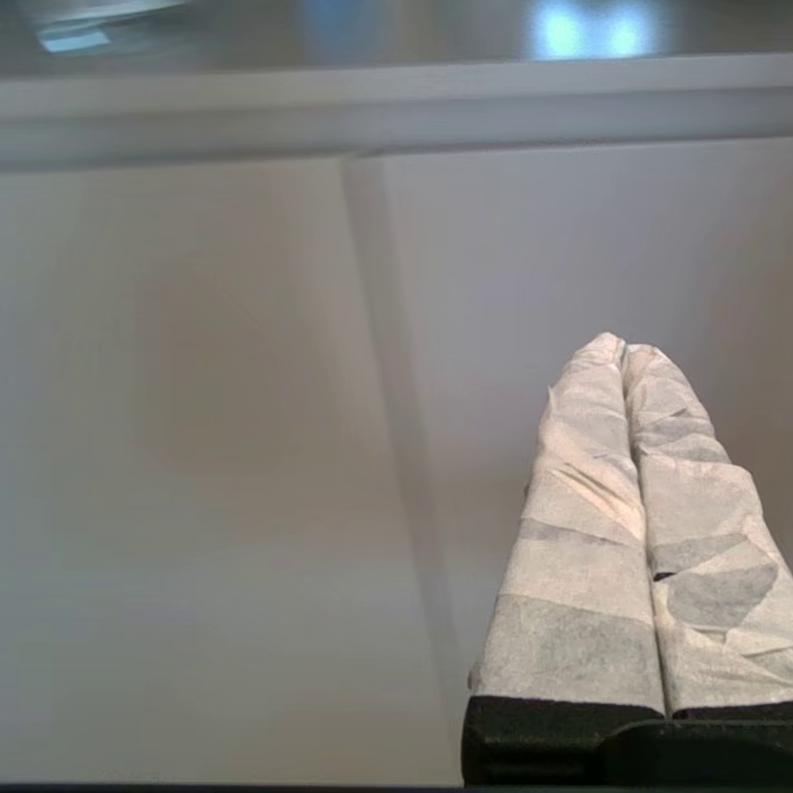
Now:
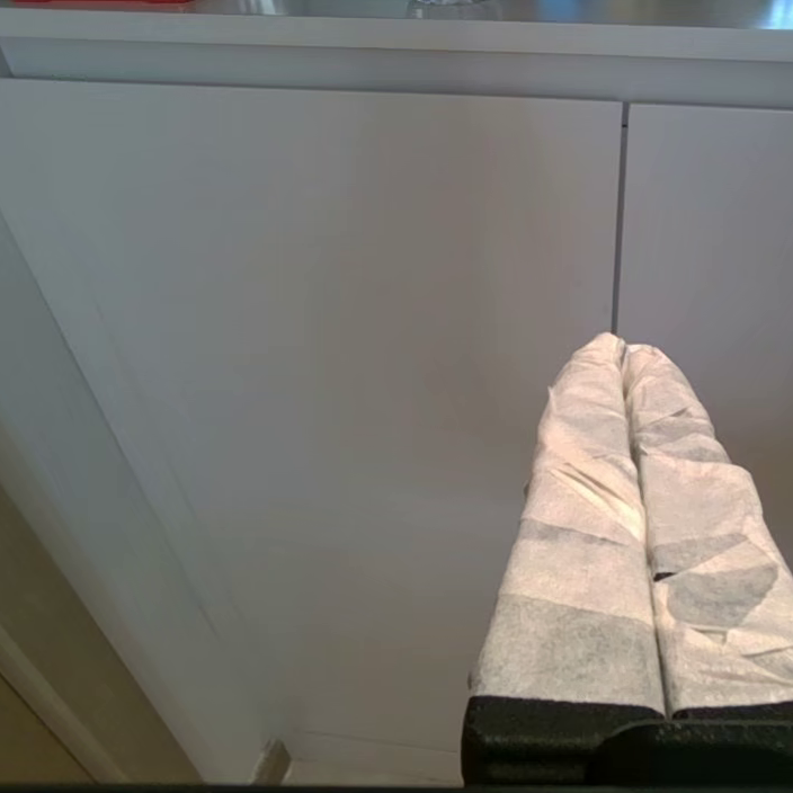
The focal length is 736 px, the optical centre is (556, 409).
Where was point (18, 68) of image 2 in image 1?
out of view
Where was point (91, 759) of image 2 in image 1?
out of view
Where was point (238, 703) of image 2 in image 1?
out of view
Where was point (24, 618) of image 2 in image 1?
out of view
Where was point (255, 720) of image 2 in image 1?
out of view
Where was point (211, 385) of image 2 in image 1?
out of view
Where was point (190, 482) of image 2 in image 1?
out of view
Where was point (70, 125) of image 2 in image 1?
out of view
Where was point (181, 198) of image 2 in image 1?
out of view
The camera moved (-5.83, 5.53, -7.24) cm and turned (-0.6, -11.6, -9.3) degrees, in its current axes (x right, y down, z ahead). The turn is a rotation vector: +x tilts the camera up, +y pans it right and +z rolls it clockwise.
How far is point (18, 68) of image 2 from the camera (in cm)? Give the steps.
Same point in image 1: out of view, so can't triangulate
Estimated depth ≈ 55.2 cm
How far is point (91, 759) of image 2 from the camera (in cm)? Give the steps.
Same point in image 1: out of view, so can't triangulate
Estimated depth ≈ 101.9 cm
